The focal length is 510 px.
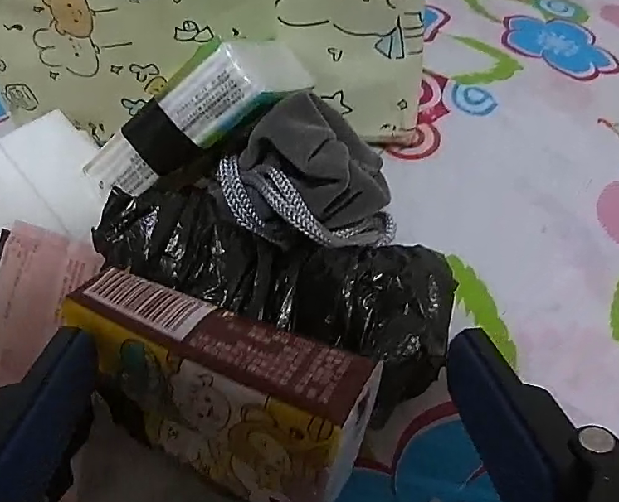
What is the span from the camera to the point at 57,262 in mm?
146

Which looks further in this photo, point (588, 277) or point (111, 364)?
point (588, 277)

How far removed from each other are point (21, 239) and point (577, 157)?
0.228m

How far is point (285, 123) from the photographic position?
147 mm

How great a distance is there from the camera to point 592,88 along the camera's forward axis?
0.245m

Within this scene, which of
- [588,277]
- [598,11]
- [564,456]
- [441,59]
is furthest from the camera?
[598,11]

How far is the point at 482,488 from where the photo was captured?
0.127 meters

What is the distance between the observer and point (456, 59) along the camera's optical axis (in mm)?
267

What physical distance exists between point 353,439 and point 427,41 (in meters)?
0.249

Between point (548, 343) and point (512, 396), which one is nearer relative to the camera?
point (512, 396)

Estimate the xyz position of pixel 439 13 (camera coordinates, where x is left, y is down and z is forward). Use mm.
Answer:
(-90, -156, 308)

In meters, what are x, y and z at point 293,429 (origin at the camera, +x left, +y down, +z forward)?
(0.003, 0.035, 0.095)

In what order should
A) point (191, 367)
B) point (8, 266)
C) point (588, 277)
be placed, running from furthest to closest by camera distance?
point (588, 277), point (8, 266), point (191, 367)

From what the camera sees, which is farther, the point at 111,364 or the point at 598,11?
the point at 598,11

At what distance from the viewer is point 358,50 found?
18.2 centimetres

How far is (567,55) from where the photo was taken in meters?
0.268

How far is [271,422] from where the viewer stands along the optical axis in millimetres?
96

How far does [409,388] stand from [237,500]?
0.056 m

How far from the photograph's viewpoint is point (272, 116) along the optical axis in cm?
14.8

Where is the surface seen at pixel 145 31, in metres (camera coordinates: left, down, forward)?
(0.062, -0.084, 0.175)

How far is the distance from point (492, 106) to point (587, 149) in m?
0.053

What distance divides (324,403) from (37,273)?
10.0 cm

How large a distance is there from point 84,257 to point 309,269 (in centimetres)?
7.1
